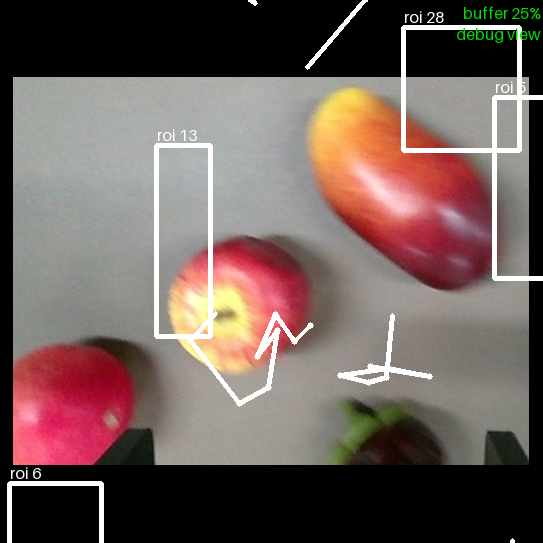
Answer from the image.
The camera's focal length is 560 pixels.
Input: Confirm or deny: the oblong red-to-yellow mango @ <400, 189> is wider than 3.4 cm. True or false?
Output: True.
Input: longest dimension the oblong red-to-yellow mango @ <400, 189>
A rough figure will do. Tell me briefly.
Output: Maybe 12 cm.
